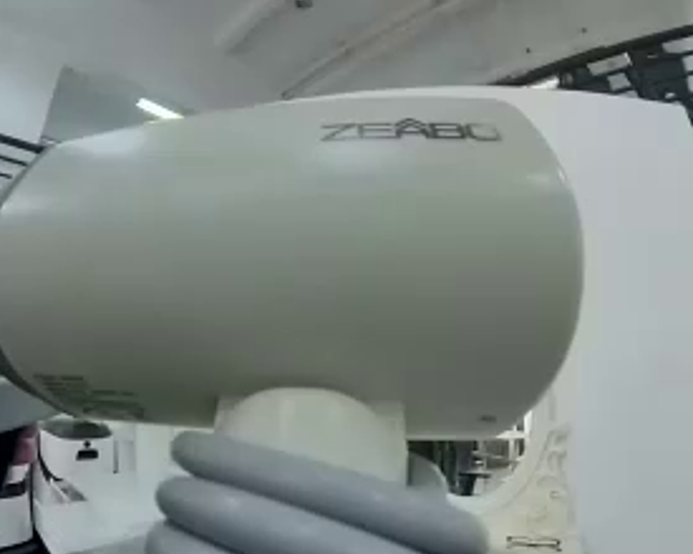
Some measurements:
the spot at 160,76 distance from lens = 459.2 cm
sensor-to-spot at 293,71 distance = 582.0 cm
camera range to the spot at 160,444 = 183.7 cm
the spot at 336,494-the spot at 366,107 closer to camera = the spot at 336,494
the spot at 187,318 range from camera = 7.7 cm
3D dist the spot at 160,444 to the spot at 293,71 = 581.9 cm
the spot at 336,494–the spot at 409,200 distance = 5.9 cm
